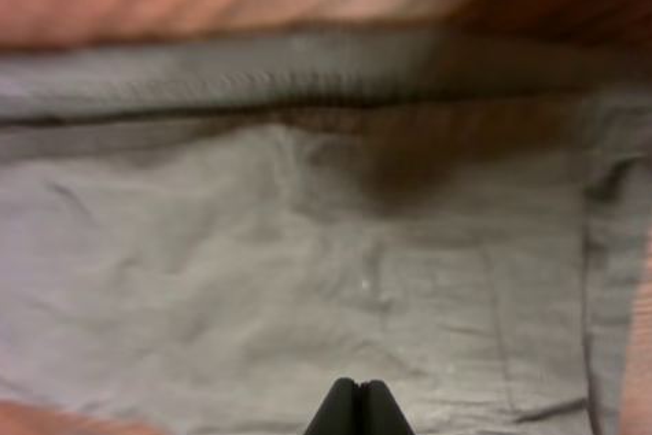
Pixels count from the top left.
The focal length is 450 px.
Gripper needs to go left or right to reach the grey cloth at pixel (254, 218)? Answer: Left.
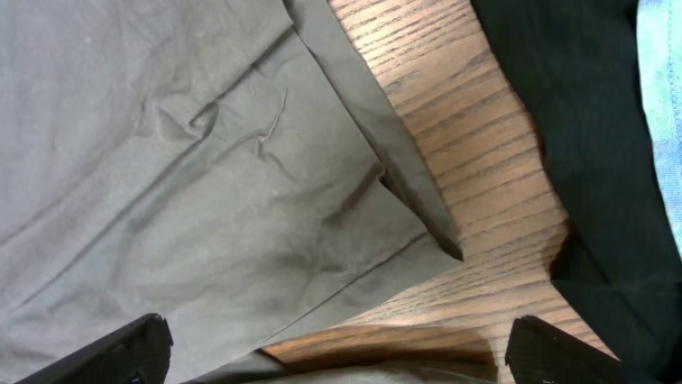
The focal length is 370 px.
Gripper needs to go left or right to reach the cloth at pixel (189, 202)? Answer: Left.
